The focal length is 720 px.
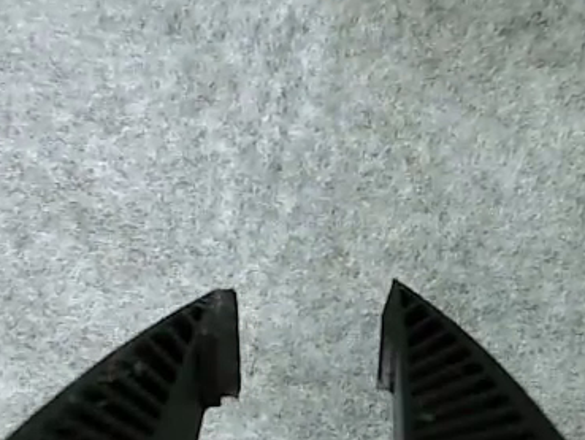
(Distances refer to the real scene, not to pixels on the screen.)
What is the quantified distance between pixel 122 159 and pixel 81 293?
0.148ft

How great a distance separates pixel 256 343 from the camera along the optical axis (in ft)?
0.721

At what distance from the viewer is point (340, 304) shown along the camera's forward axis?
0.703 feet

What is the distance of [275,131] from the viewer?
0.619 feet

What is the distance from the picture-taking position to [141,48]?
0.177 metres

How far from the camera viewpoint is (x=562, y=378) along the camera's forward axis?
229mm

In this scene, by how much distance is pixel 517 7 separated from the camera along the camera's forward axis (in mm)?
176

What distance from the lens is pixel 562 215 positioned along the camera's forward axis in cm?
20.3

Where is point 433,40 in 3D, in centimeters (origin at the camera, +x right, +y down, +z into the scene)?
(3.5, -4.4, 17.9)

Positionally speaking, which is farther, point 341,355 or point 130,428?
point 341,355

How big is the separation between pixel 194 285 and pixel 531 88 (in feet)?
0.350

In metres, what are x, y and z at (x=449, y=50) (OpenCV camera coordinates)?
(0.039, -0.042, 0.180)

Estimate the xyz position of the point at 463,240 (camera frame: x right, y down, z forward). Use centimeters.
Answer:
(4.8, 0.6, 20.6)

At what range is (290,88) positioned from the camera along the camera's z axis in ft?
0.602

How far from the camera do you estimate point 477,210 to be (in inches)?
7.94

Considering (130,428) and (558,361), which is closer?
(130,428)

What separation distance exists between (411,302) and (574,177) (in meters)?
0.094

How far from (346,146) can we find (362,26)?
3.2 cm

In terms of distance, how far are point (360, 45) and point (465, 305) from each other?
0.085m

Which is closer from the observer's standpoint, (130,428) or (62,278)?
(130,428)

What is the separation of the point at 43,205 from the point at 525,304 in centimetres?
14.1
